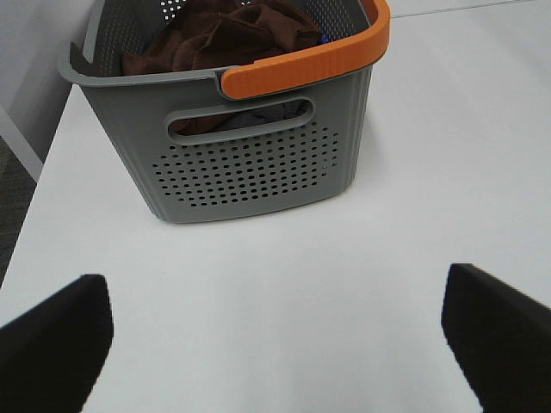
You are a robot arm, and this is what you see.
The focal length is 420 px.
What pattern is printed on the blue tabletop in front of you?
The tabletop is plain white, not blue.

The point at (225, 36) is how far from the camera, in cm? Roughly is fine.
47

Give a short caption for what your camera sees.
Laundry basket on a white table

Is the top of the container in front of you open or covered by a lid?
Open, with no lid

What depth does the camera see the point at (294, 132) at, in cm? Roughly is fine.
36

